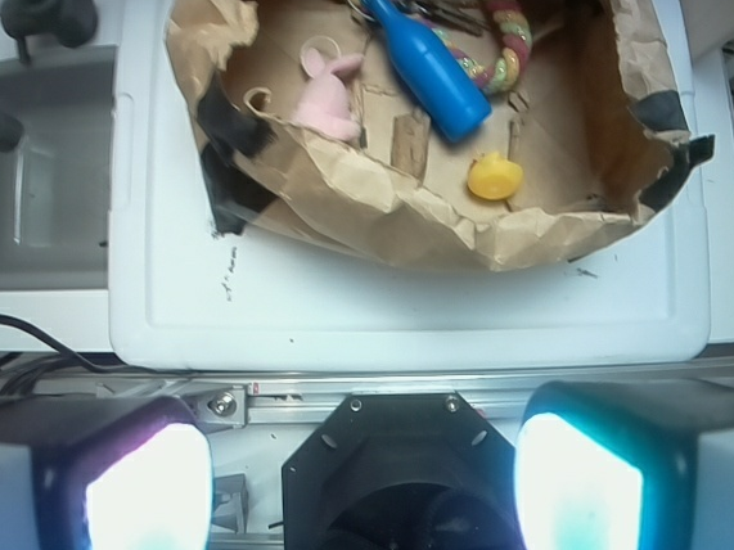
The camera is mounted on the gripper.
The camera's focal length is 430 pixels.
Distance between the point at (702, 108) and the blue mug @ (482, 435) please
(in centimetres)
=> can't see any blue mug
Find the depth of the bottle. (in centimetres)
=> 25.9cm
